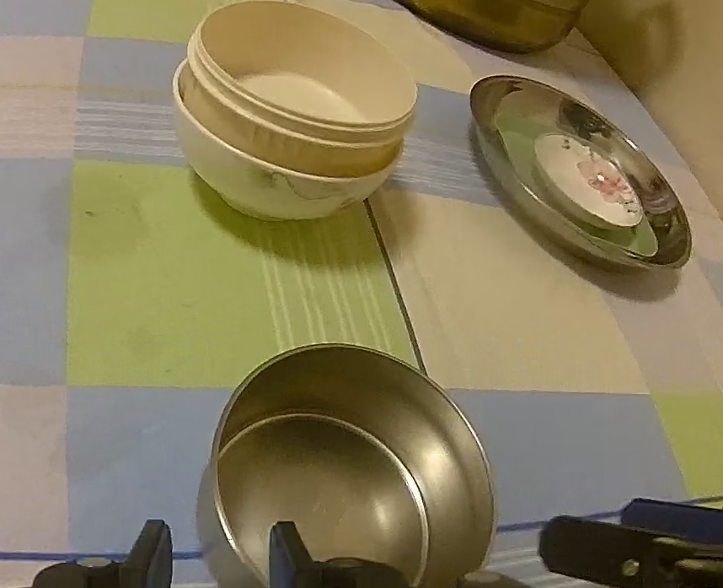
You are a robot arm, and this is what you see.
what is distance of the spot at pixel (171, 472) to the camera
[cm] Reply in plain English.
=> The z-distance from the camera to the spot at pixel (171, 472) is 23.9 cm.
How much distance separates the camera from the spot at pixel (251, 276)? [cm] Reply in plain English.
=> Seen from the camera, the spot at pixel (251, 276) lies at a depth of 32.1 cm.
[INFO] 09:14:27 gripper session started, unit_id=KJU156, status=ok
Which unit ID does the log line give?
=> The unit ID in the log line is KJU156.
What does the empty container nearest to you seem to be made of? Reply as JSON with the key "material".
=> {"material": "metal"}
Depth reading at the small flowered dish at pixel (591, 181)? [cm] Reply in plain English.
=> Judging by eye, the small flowered dish at pixel (591, 181) is 51.3 cm from the camera.
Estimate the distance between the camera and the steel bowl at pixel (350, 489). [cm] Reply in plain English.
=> Relative to the camera, the steel bowl at pixel (350, 489) sits at a depth of 26.0 cm.
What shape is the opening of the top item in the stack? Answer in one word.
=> Round
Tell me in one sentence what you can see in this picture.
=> An empty metal bowl, a stack of cream and white bowls, and a metal plate holding a green item and a small flowered dish sit on a checked tablecloth in green, blue and beige.
